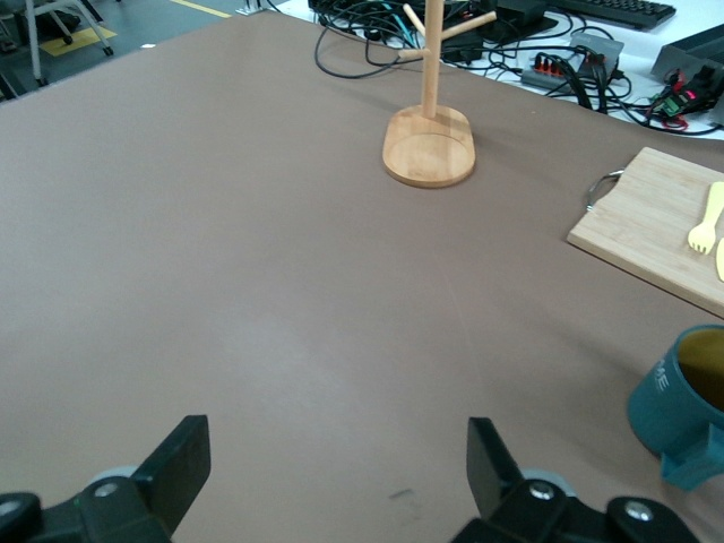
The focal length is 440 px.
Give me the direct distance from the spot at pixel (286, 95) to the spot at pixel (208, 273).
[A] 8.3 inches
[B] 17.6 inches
[B]
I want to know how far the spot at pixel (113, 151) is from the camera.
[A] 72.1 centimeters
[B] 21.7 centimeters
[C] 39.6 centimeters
[A]
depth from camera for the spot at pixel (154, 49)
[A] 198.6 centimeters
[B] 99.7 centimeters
[B]
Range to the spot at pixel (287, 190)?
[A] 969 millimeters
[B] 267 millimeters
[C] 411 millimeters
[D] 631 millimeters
[D]
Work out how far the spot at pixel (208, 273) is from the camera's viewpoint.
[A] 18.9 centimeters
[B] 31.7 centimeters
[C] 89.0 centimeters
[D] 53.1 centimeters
[D]
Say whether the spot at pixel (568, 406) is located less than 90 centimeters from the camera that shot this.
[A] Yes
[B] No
[A]
